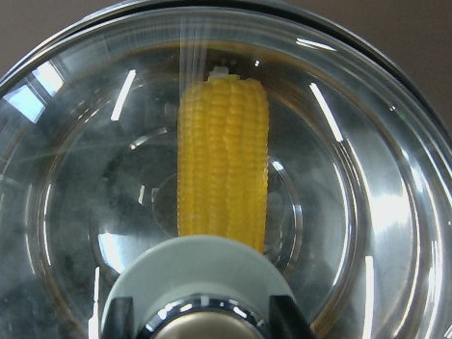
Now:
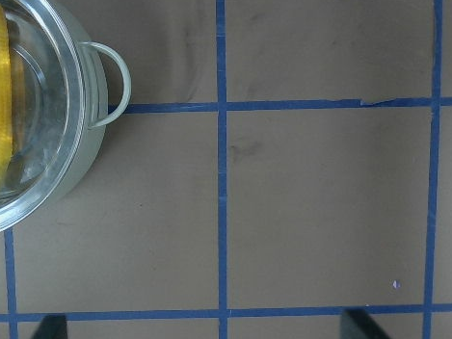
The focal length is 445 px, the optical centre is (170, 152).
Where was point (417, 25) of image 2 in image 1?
out of view
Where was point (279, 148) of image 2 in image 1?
out of view
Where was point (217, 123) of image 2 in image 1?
out of view
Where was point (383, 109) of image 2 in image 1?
out of view
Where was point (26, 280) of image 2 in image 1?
out of view
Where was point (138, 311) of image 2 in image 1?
out of view
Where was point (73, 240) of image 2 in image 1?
out of view
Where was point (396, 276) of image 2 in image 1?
out of view
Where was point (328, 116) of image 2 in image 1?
out of view
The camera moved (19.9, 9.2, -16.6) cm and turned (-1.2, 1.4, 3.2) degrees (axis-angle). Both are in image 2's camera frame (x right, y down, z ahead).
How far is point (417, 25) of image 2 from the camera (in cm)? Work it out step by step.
Match in image 1: out of view, so can't triangulate
Depth: about 48.3 cm
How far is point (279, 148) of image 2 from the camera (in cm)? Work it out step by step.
Match in image 1: out of view, so can't triangulate
Depth: about 49.6 cm
